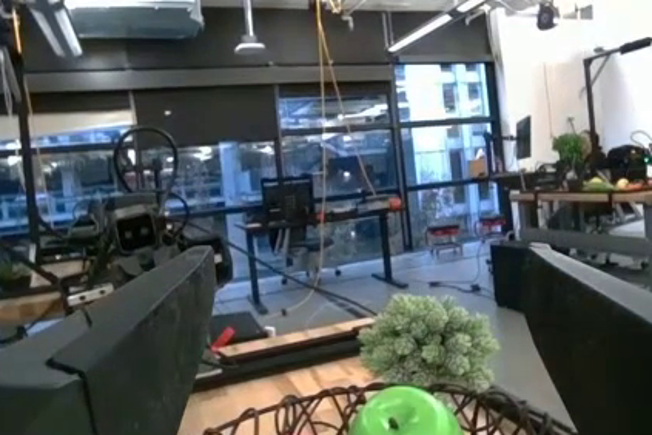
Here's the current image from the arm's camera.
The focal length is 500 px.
In tool terms, how much left/right and up/down until the tool tip points at the green apple at pixel (404, 432)? Reply in plain English.
Answer:
Needs 37 mm right and 208 mm down to point at the green apple at pixel (404, 432).
How far is the green apple at pixel (404, 432) from where the picture was taken? Reply in plain English.
Answer:
Estimated at 324 mm.
